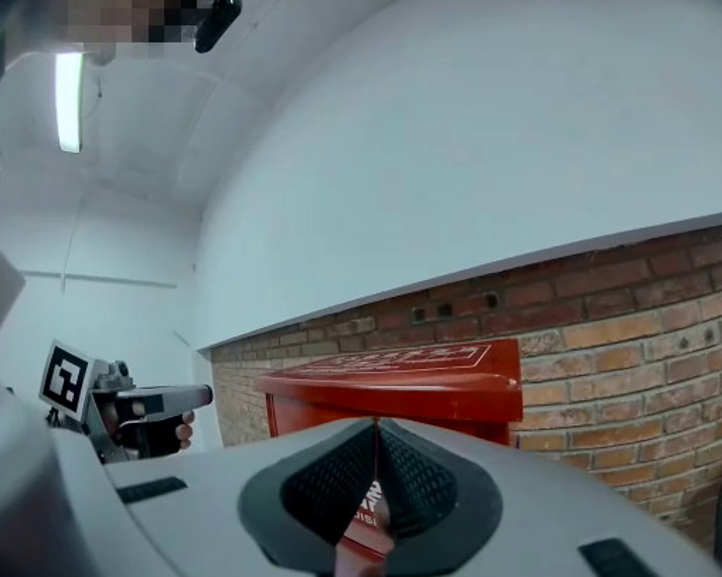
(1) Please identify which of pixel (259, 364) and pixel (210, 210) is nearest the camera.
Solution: Pixel (259, 364).
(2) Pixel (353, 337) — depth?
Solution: 70.7 centimetres.
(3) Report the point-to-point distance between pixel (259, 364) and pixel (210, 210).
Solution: 182.0 centimetres.
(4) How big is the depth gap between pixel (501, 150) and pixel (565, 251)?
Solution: 6.0 centimetres.
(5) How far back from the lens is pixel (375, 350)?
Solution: 64.2 centimetres.
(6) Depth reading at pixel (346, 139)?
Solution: 67.4 centimetres.
